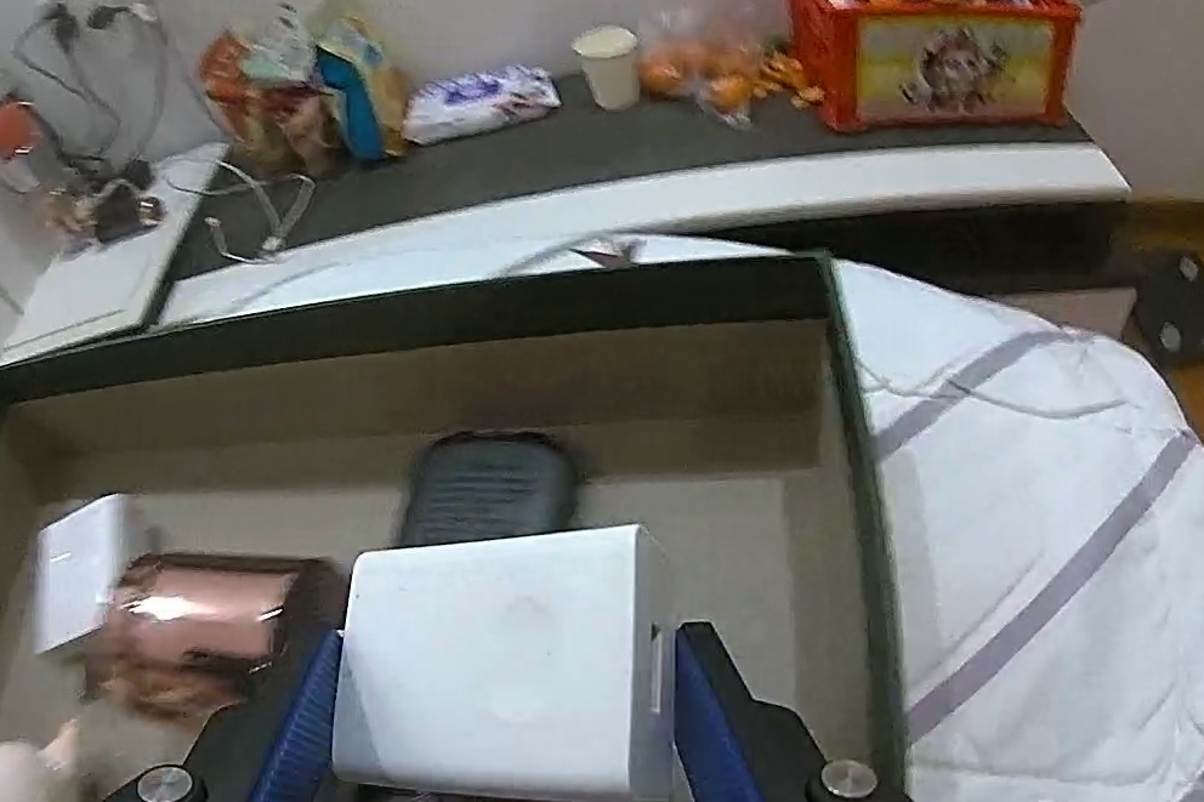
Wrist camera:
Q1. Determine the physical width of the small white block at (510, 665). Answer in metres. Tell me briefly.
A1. I'd say 0.049m.

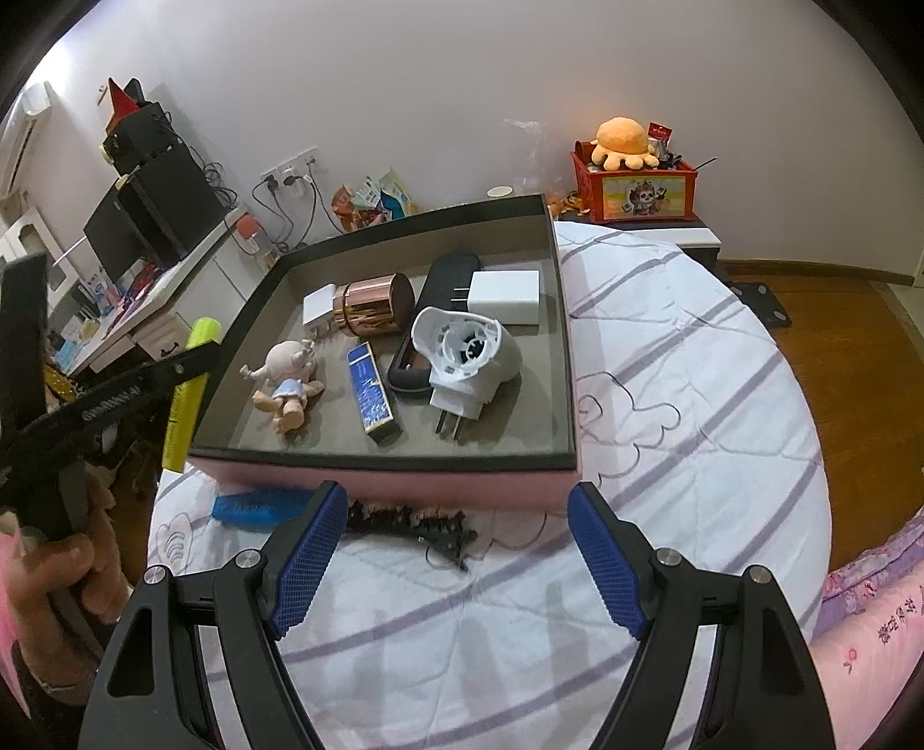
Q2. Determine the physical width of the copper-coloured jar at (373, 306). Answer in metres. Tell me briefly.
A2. I'd say 0.043m.

